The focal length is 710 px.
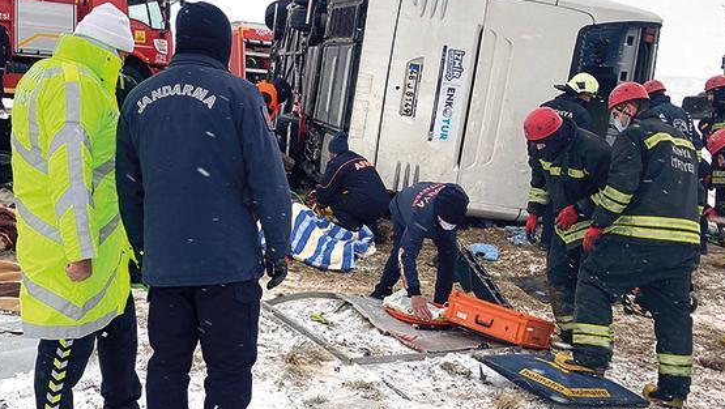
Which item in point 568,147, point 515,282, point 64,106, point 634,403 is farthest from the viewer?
point 515,282

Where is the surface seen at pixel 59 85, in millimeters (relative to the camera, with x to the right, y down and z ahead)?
(-1034, -405, 2389)

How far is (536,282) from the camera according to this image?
20.9 ft

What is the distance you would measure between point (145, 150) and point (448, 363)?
236 centimetres

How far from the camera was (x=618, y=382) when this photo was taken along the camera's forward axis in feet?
14.0

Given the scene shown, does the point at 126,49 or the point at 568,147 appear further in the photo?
the point at 568,147

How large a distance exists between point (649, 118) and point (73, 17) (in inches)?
551

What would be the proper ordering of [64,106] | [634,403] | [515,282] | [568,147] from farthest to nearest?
[515,282], [568,147], [634,403], [64,106]

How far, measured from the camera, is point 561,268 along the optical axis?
4.78 meters

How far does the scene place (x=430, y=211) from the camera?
4804 mm

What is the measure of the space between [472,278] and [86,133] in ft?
12.3

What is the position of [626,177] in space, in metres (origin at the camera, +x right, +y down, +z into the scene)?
(1.43, -0.15, 3.92)

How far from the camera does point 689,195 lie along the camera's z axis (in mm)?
4032

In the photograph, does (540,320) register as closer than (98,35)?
No

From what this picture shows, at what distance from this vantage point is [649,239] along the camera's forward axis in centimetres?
394

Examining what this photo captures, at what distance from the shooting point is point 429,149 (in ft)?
23.3

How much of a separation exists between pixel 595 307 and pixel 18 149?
10.1ft

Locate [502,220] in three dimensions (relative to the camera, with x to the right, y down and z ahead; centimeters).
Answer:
(149, 17, 768)

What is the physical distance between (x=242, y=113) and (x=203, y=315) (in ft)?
2.35

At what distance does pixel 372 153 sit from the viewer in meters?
7.00

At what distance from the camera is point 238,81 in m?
2.48

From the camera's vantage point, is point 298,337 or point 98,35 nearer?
point 98,35

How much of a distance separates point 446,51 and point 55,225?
5093 mm
